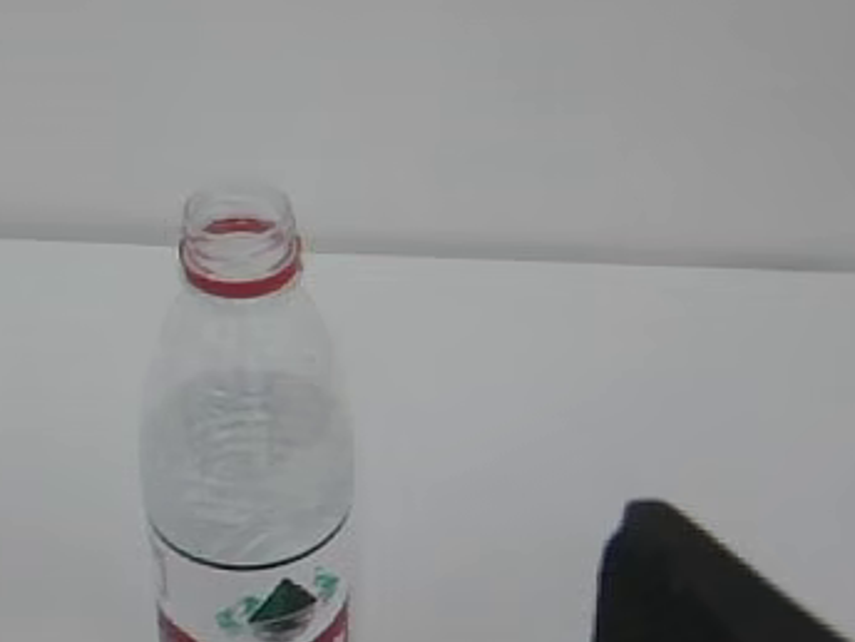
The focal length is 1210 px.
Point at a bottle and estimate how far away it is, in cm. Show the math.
Pixel: (244, 411)
Edge pixels: (146, 499), (352, 495)
Size in pixels = sqrt((352 - 146)^2 + (499 - 495)^2) = 206 px
Physical size ≈ 6.1 cm
Depth = focal length * physical size / size in pixels = 1210 * 6.1 / 206 = 35.8 cm
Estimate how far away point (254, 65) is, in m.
0.630
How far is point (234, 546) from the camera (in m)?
0.353
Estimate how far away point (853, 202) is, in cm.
64.5
